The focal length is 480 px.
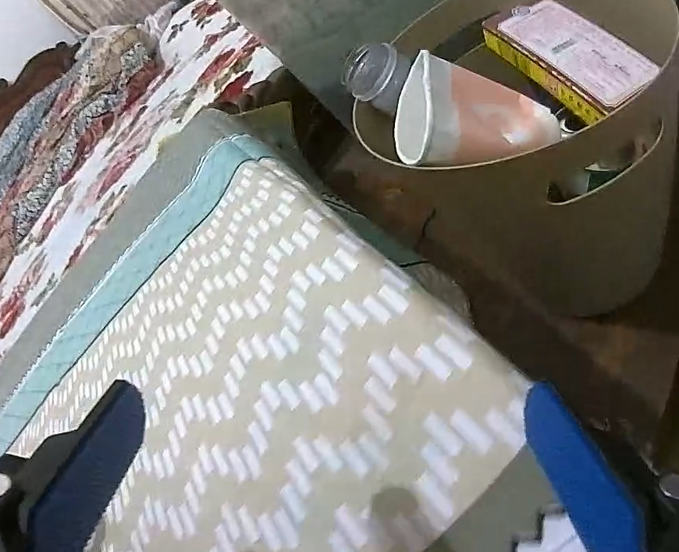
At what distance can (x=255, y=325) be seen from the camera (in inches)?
8.84

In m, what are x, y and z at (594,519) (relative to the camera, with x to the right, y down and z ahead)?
(0.049, 0.047, 0.074)

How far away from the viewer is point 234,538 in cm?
15.9

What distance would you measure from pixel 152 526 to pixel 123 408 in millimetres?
123

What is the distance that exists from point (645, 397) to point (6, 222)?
163.2cm

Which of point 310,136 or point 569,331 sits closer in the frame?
point 569,331

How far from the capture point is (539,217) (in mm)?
233

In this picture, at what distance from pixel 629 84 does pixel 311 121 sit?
0.52 meters

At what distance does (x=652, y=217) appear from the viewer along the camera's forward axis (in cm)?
25.9

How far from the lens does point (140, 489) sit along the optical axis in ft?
0.67

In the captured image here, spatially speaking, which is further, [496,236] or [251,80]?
[251,80]

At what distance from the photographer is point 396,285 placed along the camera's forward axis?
0.18 m

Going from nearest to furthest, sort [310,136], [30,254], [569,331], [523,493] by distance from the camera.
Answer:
[523,493]
[569,331]
[310,136]
[30,254]

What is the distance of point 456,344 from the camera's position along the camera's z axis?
148mm

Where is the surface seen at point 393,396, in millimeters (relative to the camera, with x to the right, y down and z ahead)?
(18, 40, 155)

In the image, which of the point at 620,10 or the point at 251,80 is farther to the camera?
the point at 251,80

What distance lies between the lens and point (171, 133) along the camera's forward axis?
2.565 feet

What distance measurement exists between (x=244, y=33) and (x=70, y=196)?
2.160ft

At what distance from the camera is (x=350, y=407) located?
6.48 inches

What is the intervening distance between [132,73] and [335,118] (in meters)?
0.97

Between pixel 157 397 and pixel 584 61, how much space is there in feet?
1.00

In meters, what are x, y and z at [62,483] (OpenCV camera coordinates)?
(-0.051, 0.039, 0.072)

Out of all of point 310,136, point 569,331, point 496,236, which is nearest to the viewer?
point 496,236
